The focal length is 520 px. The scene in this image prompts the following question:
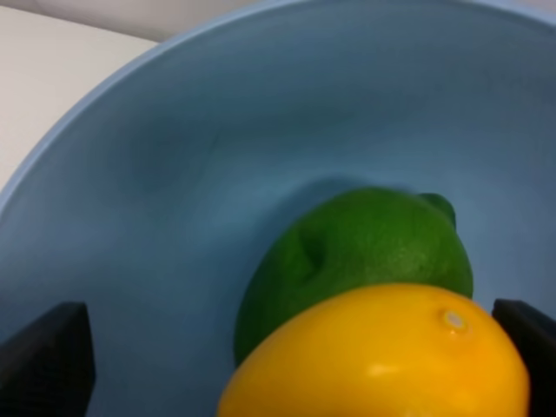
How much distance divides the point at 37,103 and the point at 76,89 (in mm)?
21

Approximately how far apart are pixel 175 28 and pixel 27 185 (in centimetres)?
12.3

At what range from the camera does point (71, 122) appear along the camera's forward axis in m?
0.148

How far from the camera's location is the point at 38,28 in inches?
11.12

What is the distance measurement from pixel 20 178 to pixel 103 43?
0.146 meters

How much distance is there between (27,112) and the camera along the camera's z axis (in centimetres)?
26.7

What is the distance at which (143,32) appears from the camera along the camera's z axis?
256 millimetres

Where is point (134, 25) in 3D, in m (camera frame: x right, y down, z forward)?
(-0.068, -0.089, 0.254)

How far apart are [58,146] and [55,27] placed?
0.162m

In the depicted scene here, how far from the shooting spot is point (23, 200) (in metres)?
0.149

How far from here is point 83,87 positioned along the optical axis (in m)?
0.267

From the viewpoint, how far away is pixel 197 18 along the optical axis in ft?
0.749

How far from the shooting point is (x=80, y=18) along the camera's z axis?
27.0 centimetres

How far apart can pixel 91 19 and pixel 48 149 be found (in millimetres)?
145

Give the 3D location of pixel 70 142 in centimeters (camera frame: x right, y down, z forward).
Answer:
(-5.9, -2.0, 15.1)

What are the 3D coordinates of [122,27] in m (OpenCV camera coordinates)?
(-0.075, -0.091, 0.260)

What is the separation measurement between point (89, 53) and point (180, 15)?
6.7 cm

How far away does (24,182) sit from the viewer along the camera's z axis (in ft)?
0.483
